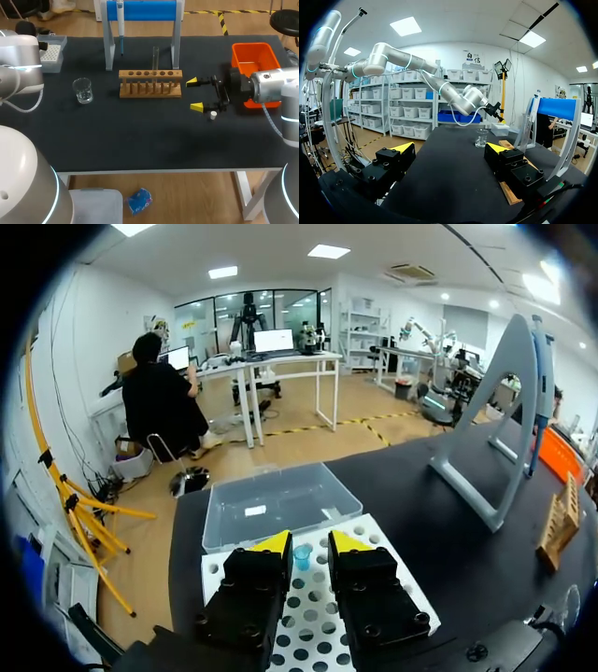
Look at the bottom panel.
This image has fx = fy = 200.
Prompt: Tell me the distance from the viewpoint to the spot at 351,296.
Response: 337.2 centimetres

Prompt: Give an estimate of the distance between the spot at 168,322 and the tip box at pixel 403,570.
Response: 540.6 centimetres

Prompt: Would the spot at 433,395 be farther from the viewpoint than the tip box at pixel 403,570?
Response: yes

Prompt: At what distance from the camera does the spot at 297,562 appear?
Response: 11.0 centimetres

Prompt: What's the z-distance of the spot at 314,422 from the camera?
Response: 212.5 centimetres

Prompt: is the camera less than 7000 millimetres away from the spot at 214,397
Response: yes

